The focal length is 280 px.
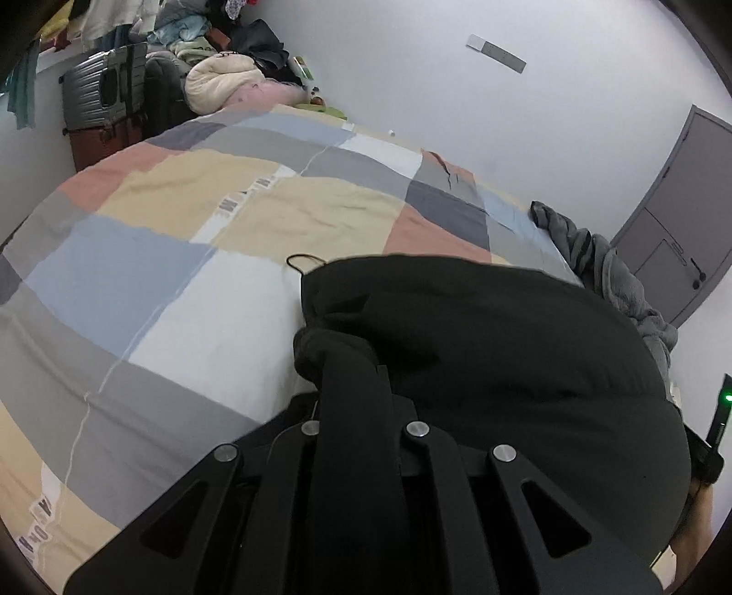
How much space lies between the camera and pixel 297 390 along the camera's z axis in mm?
221

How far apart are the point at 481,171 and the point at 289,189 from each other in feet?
4.939

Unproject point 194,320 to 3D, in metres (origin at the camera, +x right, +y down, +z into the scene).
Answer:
(-0.154, 0.017, 0.224)

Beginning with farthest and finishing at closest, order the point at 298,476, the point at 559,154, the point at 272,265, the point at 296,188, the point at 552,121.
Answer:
the point at 559,154
the point at 552,121
the point at 296,188
the point at 272,265
the point at 298,476

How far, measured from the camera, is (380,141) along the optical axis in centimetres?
64.3

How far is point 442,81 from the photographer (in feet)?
3.761

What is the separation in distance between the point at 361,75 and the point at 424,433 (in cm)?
174.1

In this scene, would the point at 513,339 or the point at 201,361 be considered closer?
the point at 513,339

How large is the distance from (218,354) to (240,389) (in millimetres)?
38

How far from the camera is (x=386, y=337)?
0.143 m

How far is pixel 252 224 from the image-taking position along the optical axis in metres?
0.320

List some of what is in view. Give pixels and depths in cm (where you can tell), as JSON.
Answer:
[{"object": "bed", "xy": [151, 275], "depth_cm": 23.4}, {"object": "thin black cord", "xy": [304, 262]}, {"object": "black garment", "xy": [481, 343], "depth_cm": 13.9}]

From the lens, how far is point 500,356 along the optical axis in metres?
0.135

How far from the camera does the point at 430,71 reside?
111.8 centimetres

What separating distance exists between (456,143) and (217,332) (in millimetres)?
1650

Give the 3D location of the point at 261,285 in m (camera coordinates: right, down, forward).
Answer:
(-0.102, -0.016, 0.272)

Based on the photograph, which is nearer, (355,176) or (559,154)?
(355,176)

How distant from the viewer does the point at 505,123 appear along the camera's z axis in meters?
1.211
